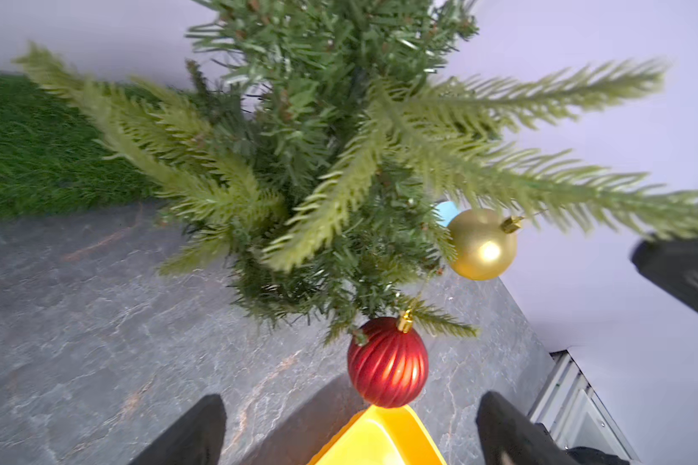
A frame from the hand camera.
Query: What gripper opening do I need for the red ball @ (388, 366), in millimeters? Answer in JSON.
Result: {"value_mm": 53}
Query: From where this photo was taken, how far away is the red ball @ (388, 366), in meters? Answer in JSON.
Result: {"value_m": 0.176}
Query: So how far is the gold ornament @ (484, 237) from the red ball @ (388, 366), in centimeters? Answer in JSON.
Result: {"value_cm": 11.9}
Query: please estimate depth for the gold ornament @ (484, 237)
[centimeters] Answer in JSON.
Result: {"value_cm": 22.1}
